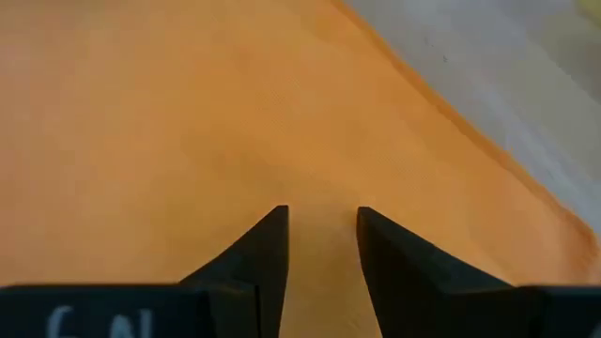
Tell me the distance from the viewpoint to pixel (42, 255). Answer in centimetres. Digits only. 10.0
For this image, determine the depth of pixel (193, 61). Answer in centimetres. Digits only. 15.1
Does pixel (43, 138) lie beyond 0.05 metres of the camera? Yes
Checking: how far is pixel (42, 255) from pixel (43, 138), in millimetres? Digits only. 52
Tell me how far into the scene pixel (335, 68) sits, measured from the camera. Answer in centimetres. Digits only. 16.1
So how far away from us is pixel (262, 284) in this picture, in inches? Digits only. 2.7
